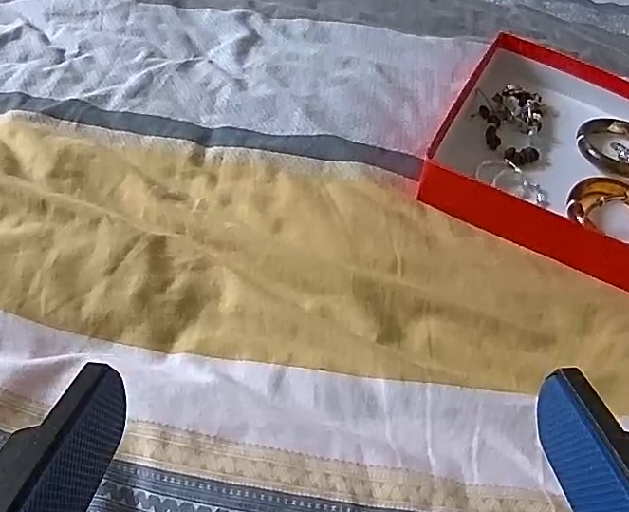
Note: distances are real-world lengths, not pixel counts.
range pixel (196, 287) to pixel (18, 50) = 32.4 cm
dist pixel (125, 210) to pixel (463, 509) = 25.7 cm
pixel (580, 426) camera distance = 9.2 cm
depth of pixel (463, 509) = 23.1 cm
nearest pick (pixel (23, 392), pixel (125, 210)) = pixel (23, 392)
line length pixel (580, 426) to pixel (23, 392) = 24.6 cm
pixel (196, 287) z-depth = 31.5 cm
